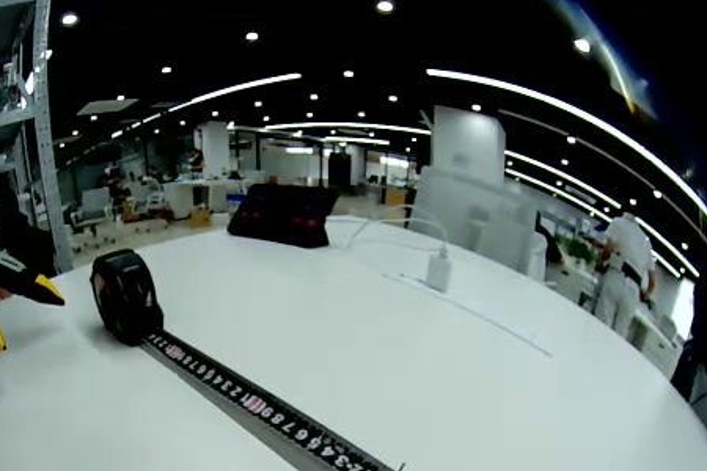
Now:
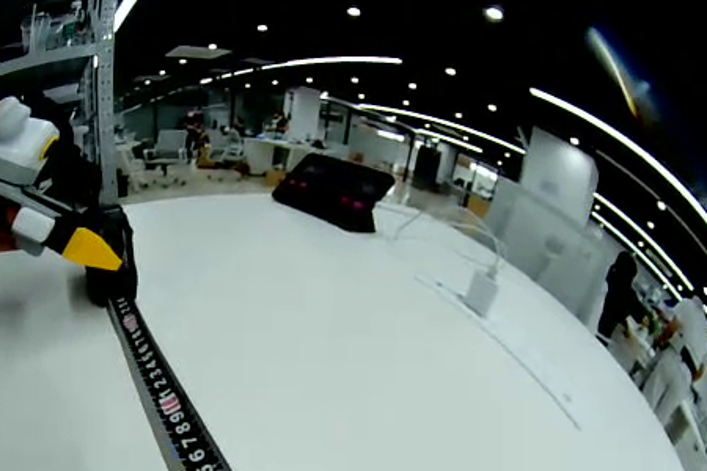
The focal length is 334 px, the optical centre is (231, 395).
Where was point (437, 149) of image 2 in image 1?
[346, 153]
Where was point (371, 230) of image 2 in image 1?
[326, 242]
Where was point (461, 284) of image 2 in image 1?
[420, 271]
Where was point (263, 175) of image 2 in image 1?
[188, 217]
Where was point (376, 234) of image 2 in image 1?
[331, 246]
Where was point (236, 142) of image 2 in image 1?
[156, 189]
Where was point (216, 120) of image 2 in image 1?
[131, 171]
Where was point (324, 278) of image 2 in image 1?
[311, 290]
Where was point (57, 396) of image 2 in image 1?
[132, 428]
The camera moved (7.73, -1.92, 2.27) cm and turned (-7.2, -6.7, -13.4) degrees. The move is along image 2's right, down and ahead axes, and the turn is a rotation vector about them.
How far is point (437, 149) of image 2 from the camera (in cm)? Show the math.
Same point in image 1: (346, 153)
Lens distortion: too large to triangulate
Depth by eye ~ 346.1 cm
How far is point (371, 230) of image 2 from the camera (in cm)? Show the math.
Same point in image 1: (326, 242)
Lens distortion: too large to triangulate
Depth by eye ~ 49.7 cm
